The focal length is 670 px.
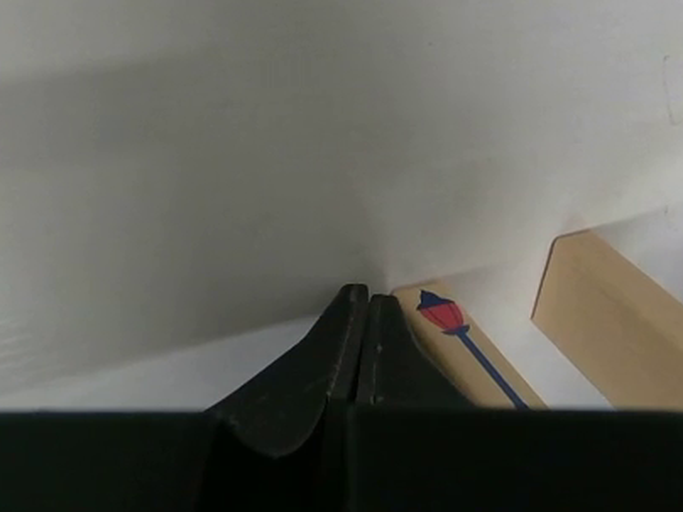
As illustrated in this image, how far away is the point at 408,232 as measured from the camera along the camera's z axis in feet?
0.48

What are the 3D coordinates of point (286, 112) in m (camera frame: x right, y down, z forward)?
(-0.010, -0.026, 0.119)

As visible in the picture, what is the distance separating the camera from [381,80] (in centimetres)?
12.2

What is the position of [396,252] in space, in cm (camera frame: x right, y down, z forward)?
(1.3, -0.1, 14.9)

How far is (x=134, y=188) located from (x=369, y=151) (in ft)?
0.15

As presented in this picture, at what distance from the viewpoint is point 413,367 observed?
9.8 cm

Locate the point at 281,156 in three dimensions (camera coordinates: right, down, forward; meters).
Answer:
(-0.011, -0.018, 0.123)

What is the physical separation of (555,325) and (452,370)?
0.05 m

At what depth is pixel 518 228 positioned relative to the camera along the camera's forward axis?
16.2cm

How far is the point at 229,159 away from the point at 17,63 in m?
0.04

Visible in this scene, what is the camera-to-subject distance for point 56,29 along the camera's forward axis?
9.6 cm

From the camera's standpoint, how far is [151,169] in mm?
114

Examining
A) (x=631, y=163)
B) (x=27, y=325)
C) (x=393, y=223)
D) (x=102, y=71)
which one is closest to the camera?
(x=102, y=71)

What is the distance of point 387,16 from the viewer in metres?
0.12

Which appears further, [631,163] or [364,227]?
[631,163]

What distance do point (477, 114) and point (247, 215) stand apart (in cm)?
5.2

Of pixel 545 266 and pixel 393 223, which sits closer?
pixel 393 223

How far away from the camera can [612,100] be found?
150 mm

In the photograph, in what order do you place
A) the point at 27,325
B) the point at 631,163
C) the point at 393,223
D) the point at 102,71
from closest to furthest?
the point at 102,71 < the point at 27,325 < the point at 393,223 < the point at 631,163

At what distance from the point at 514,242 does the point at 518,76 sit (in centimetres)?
4.6

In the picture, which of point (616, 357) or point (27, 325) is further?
point (616, 357)

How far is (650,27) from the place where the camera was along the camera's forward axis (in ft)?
0.47

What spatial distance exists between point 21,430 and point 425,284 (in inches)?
5.07
